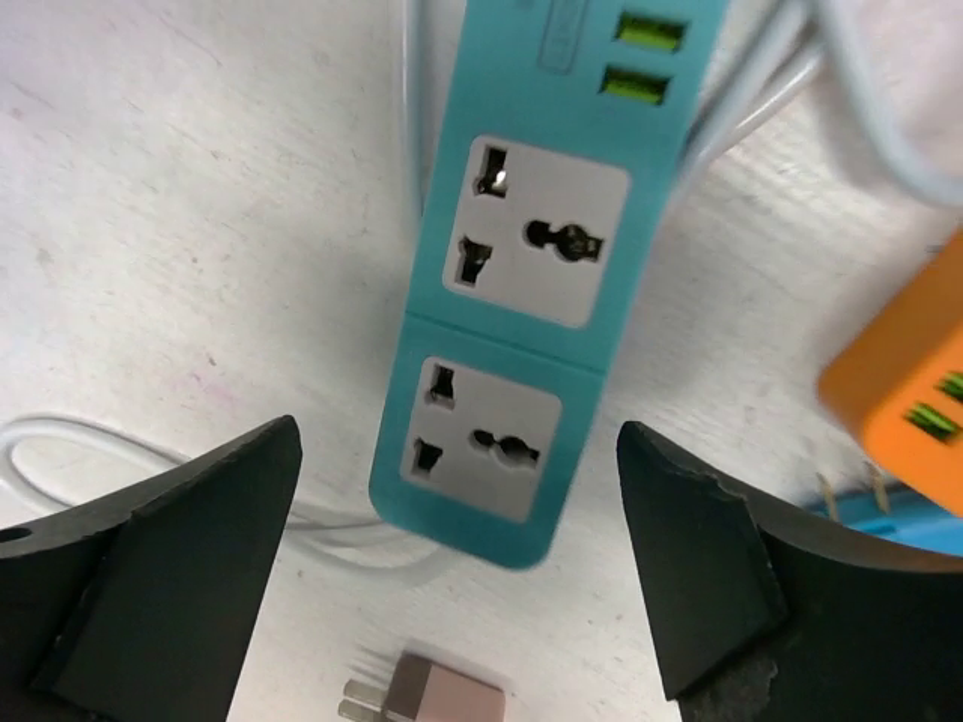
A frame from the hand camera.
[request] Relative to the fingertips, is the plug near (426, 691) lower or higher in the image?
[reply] In the image, the plug near (426, 691) appears lower than the fingertips.
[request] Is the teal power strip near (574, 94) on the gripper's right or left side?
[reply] It's right for the teal power strip near (574, 94).
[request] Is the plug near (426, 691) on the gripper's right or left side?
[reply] It's left for the plug near (426, 691).
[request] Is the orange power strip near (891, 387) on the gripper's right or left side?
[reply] It's right for the orange power strip near (891, 387).
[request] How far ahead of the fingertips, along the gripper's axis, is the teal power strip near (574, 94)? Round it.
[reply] Around 3 centimeters to go.
